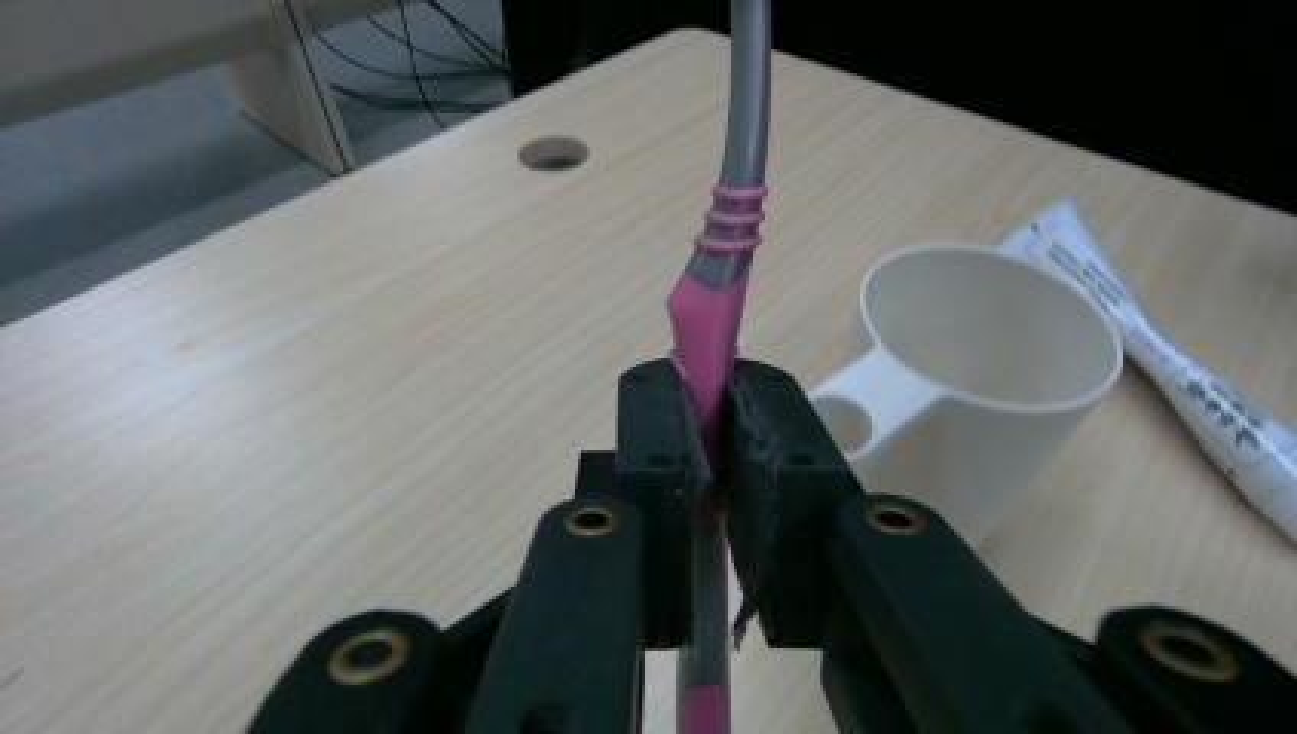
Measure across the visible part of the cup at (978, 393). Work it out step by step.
True span ≈ 6.1 cm
Edges: (863, 334), (1061, 436)
Span in pixels = √((1061 - 863)² + (436 - 334)²) = 223 px
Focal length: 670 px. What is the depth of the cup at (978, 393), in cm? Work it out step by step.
Distance = focal length · true span / span in pixels = 670 · 6.1 / 223 = 18.3 cm
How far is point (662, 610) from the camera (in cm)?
7.8
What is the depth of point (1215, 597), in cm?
24.3
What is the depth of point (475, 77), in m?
1.895
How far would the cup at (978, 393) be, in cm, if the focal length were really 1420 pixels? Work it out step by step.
Distance = focal length · true span / span in pixels = 1420 · 6.1 / 223 = 38.8 cm
